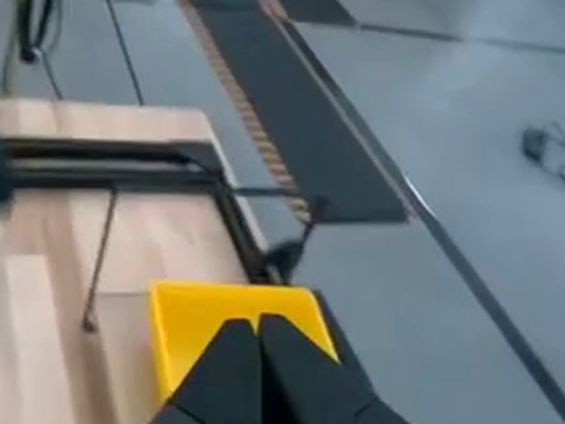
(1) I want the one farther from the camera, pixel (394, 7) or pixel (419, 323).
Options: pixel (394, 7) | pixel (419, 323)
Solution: pixel (394, 7)
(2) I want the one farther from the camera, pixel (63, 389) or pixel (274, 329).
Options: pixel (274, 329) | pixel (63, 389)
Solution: pixel (63, 389)
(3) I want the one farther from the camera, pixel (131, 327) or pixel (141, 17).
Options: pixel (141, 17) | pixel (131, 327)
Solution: pixel (141, 17)
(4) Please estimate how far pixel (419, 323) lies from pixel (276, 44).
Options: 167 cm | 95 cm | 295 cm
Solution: 167 cm
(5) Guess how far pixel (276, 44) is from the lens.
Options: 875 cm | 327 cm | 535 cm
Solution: 327 cm
